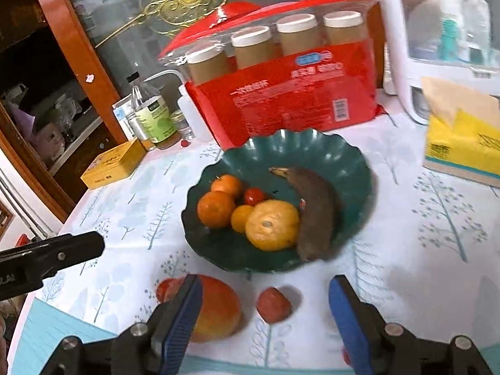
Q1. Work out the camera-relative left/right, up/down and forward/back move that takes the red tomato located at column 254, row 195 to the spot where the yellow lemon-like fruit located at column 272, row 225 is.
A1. Right by 20 millimeters, down by 32 millimeters, back by 63 millimeters.

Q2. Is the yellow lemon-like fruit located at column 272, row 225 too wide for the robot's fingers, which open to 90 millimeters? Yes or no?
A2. No.

